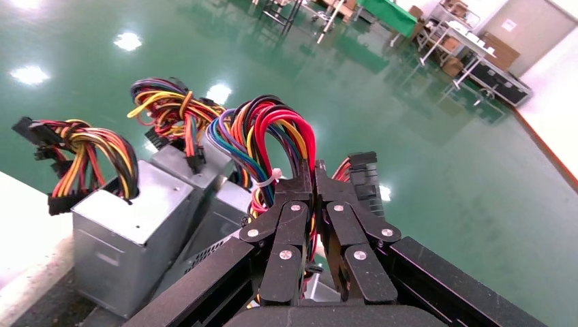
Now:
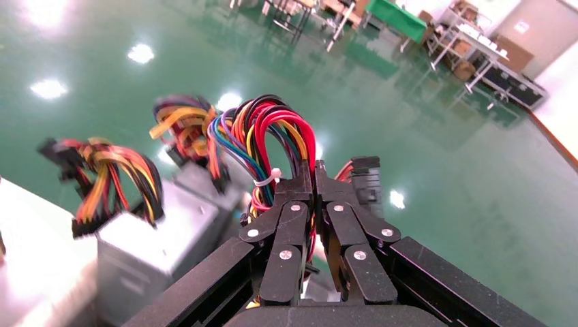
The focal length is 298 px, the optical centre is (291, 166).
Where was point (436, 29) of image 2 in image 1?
[426, 25]
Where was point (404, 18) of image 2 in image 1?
[395, 13]
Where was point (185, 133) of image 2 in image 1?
[162, 115]
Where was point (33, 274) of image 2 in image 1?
[11, 255]
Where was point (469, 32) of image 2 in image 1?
[458, 28]
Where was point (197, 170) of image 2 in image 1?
[173, 150]
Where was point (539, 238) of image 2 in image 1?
[518, 230]
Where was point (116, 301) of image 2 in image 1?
[93, 276]
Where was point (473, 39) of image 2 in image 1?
[462, 36]
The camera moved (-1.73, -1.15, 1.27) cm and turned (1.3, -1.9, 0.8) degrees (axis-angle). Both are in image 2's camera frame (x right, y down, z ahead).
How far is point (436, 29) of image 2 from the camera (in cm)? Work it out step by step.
Same point in image 1: (426, 25)
Lens distortion: small
With the camera's turn undone = (426, 25) rotated by (-1.3, 1.9, -0.8) degrees = (435, 29)
Parallax in x = 435 − 436 = -1 px, too small to triangulate
Depth by eye ≈ 520.0 cm
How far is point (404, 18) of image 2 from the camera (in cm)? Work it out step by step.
Same point in image 1: (395, 13)
Lens distortion: small
With the camera's turn undone = (395, 13) rotated by (-1.3, 1.9, -0.8) degrees = (403, 18)
Parallax in x = 403 − 404 = -1 px, too small to triangulate
Depth by eye ≈ 445.9 cm
